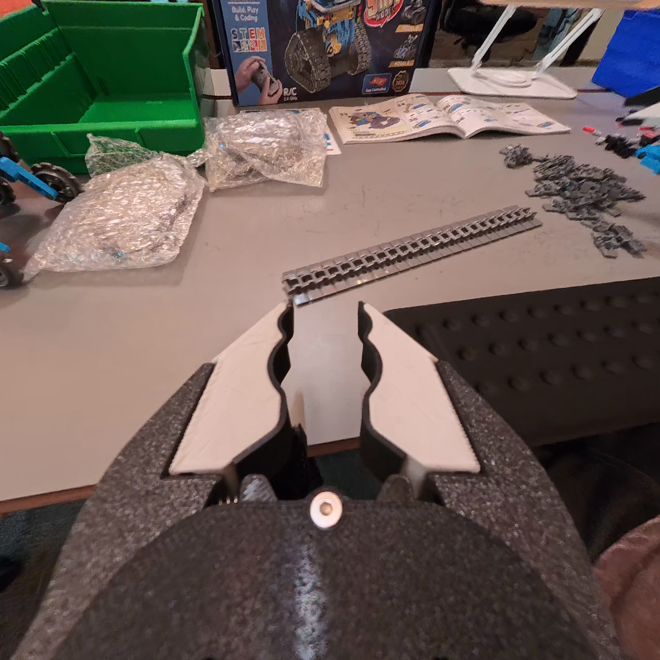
does the black studded mat located at column 535, row 357 exceed 0.28m in distance from the camera
=> No.
Using depth, how far is point column 402, row 332 from the black studded mat located at column 535, row 357? Round it. Reply in plain English.
=> About 0.12m, straight-line.
Compute the depth of the grey table located at column 250, row 221 in camera coordinates. Round it. Reply in plain English.
=> The grey table located at column 250, row 221 sits about 0.28m away.
What depth does the camera see the kit box located at column 321, row 46 at? Round it. Reply in plain English.
=> Approximately 0.43m.
